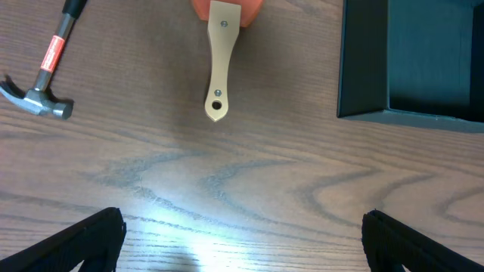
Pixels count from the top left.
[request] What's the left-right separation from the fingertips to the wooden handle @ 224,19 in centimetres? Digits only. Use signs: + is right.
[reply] -2.1
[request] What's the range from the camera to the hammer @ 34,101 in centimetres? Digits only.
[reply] 22.9
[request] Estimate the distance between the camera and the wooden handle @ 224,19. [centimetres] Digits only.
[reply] 26.4
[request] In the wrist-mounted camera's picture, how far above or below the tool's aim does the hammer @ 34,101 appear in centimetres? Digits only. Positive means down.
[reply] -0.1
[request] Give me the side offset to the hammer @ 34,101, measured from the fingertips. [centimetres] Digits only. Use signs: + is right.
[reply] -19.7
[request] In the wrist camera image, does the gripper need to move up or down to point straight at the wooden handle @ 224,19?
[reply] up
